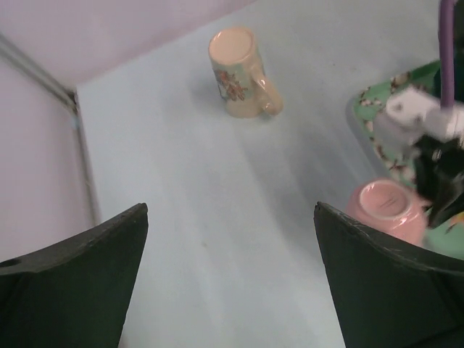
To line up with the gripper, the tray at 444,239 should be shifted sideways, as seen in the image, to the left.
Decreasing the gripper's distance from the pink mug requires a lateral move to the right.
the depth move for the tray at 444,239 to reach the pink mug, relative to the camera, is closer
